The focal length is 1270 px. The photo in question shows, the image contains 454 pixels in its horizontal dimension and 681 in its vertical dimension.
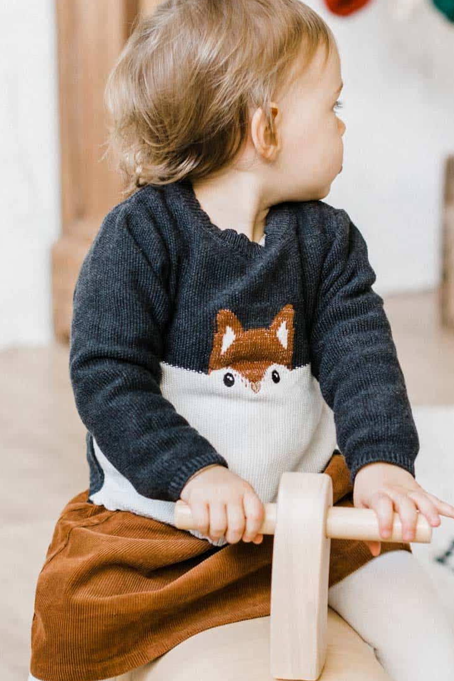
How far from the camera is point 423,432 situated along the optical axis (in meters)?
1.84

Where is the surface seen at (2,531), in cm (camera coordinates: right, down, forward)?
(-26, 22, 150)

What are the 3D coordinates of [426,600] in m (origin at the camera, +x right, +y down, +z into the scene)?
(0.14, 0.19, 0.90)

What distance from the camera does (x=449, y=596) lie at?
1.28 meters

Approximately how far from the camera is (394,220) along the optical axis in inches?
112

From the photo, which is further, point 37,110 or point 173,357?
point 37,110

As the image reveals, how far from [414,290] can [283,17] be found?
208cm

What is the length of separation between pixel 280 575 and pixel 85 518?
0.21 m

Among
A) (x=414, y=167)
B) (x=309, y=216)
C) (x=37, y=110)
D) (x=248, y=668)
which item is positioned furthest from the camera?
(x=414, y=167)

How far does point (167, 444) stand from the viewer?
2.70ft

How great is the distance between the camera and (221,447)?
0.89 metres

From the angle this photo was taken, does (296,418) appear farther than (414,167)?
No

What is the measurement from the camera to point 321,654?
30.4 inches

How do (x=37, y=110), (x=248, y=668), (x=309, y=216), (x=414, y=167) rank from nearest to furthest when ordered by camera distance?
(x=248, y=668) < (x=309, y=216) < (x=37, y=110) < (x=414, y=167)

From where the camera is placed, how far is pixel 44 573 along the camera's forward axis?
867 millimetres

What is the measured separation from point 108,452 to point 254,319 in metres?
0.14

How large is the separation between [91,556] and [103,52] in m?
1.54

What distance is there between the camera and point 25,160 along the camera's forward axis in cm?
237

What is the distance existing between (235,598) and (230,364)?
16 cm

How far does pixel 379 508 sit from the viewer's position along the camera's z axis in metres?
0.79

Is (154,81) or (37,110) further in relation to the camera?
(37,110)

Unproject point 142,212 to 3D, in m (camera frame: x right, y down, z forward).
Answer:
(-0.06, -0.09, 0.89)

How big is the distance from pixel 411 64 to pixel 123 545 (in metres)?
2.15
